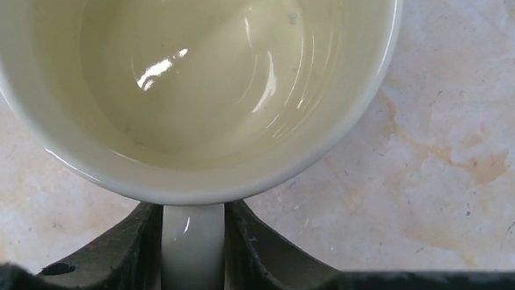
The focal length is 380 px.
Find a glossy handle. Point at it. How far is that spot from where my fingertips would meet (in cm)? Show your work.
Where the fingertips would meet: at (193, 194), depth ≈ 14.9 cm
Glossy handle: at (191, 266), depth ≈ 9.4 cm
Forward = object depth - fingertip depth = 9.4 - 14.9 = -5.5 cm
Right of the fingertips ≈ 0.1 cm
Down from the fingertips ≈ 1.0 cm
Distance = √(forward² + right² + down²) = √((-5.5)² + 0.1² + 1.0²) = 5.6 cm
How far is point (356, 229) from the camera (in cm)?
18.1
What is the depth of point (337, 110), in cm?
8.4
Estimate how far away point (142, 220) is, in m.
0.105
